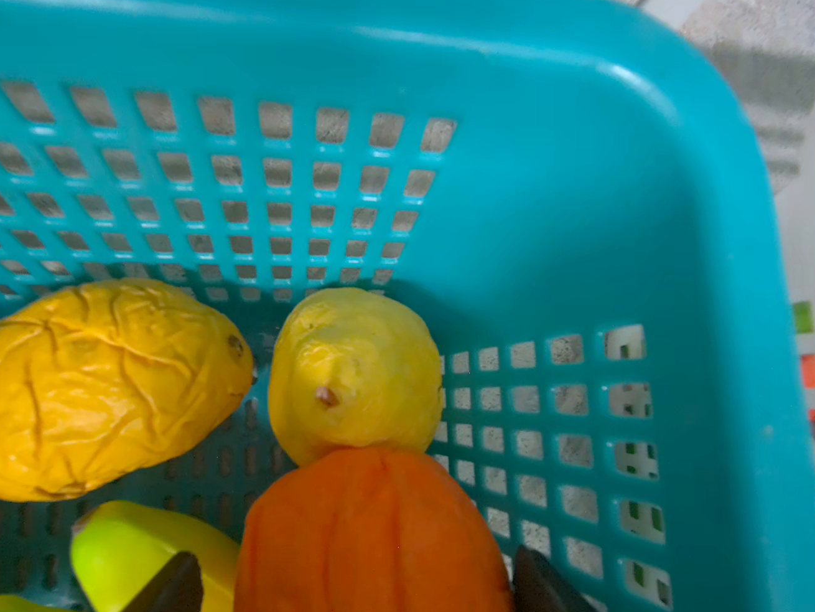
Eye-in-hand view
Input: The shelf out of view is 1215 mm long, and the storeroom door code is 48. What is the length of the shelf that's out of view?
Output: 1215 mm
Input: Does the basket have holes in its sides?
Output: Yes, its sides have rows of holes.
Input: How far apart sideways are the gripper tips and the orange seen at x=372, y=581, and in what direction in m?
Output: right by 0.004
Input: What lateral offset separates the teal basket seen at x=644, y=160 from the gripper's fingertips in m?
Output: right by 0.054
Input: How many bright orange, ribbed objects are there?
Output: Just one.
Input: how far do the fingers have to go forward to get to the teal basket seen at x=644, y=160
Report lengths in m. Number only.
Output: 0.018
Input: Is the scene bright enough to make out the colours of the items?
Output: Yes, the lighting is bright enough to see the colours clearly.
